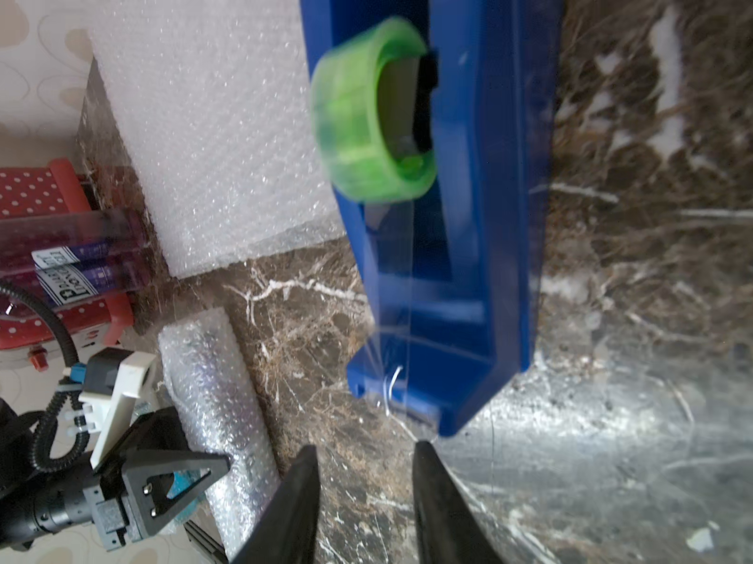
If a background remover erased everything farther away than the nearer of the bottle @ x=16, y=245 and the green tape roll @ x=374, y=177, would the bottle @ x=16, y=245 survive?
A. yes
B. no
B

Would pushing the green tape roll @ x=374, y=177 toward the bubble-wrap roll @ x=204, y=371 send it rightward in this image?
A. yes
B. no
B

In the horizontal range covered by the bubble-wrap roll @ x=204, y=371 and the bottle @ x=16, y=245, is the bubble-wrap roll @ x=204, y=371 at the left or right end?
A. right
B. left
A

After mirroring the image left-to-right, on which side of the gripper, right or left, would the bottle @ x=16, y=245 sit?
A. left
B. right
B

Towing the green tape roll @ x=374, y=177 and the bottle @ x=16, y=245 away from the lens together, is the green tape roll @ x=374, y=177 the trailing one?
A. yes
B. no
A

